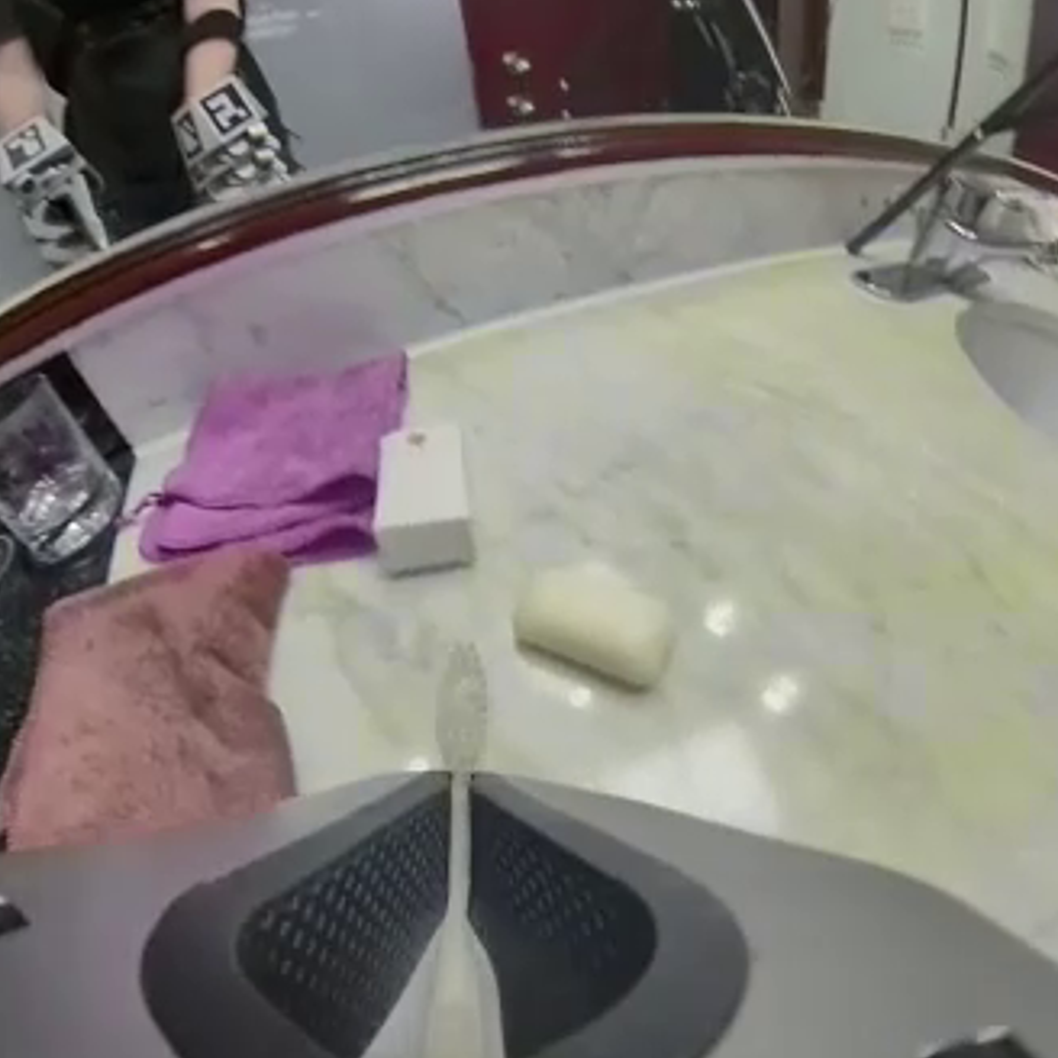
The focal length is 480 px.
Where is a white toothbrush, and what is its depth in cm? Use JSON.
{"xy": [462, 720], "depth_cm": 11.7}
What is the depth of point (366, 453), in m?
0.24
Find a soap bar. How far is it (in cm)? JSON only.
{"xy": [595, 624], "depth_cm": 16.3}
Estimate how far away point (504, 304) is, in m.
0.35
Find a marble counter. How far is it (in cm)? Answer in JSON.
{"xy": [882, 620], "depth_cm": 15.7}
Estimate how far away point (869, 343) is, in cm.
28.9
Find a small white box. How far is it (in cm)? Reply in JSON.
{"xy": [417, 498], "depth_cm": 20.1}
